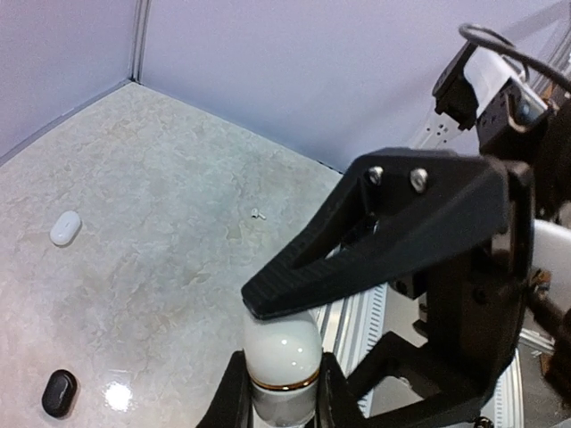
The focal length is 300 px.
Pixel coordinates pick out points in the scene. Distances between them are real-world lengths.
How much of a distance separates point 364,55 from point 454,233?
695 millimetres

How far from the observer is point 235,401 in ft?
0.214

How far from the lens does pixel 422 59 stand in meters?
0.599

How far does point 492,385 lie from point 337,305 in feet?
1.417

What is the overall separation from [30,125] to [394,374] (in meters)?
0.800

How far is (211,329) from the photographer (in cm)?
41.6

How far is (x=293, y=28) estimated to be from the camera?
2.106 ft

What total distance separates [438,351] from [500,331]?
4.9 cm

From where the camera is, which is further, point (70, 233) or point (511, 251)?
point (70, 233)

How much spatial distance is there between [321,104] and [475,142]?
16.51 inches

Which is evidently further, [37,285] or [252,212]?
[252,212]

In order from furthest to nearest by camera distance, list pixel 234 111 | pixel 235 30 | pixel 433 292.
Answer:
1. pixel 234 111
2. pixel 235 30
3. pixel 433 292

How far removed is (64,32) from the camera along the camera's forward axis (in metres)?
0.480

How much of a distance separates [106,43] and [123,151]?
348 mm

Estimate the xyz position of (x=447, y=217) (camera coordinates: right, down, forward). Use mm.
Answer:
(42, 2, 70)

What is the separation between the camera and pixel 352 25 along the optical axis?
0.599 meters

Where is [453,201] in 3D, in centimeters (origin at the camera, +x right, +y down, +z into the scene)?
(4.4, -0.2, 7.0)

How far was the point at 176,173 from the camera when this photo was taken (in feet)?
1.964

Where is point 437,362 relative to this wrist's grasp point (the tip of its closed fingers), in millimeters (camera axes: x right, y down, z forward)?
(75, 22, 30)

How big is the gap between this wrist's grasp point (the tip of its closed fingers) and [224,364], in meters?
0.347

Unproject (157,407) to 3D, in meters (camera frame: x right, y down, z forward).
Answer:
(-0.162, 0.256, 0.313)

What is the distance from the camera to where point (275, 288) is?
8.1cm

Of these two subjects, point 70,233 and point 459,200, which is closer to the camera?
point 459,200

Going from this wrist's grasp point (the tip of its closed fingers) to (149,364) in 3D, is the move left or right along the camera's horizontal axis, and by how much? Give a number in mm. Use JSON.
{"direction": "left", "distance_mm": 181}

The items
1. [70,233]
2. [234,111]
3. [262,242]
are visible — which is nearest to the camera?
[70,233]

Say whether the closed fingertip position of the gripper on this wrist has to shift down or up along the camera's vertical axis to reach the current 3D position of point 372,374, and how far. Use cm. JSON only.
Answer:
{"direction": "down", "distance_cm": 2.9}

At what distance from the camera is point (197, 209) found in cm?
55.7
